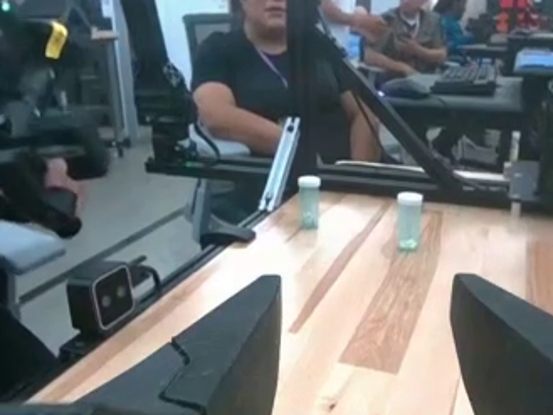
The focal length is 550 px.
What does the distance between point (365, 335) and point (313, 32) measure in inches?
17.70

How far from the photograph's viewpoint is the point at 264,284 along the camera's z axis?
10.1 cm

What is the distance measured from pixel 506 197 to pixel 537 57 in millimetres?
646

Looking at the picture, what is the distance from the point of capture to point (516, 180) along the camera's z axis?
709 millimetres

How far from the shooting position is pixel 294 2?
71.9cm

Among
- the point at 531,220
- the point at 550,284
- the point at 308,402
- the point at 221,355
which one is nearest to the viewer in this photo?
the point at 221,355

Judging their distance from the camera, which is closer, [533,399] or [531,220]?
[533,399]

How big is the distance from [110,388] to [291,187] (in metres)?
0.73

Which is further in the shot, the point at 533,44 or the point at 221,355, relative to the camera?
the point at 533,44

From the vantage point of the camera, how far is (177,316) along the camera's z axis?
47.3cm

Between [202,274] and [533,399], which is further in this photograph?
[202,274]

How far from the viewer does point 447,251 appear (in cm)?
58.7

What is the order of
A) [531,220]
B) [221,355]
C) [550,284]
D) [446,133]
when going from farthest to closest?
[446,133] > [531,220] > [550,284] > [221,355]

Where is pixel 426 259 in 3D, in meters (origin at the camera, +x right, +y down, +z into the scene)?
(0.159, 0.055, 0.570)

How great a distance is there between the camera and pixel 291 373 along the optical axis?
39.3 cm

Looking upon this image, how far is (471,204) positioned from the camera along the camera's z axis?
0.72 meters

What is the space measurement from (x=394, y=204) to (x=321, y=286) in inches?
10.30

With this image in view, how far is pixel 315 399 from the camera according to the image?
36.7 centimetres

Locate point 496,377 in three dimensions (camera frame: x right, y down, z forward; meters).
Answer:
(0.035, 0.027, 0.084)

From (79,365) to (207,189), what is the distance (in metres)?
0.48

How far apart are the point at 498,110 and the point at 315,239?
2.245ft

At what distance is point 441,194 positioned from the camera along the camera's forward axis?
738 millimetres

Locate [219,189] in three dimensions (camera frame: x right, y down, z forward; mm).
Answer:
(-89, -30, 886)
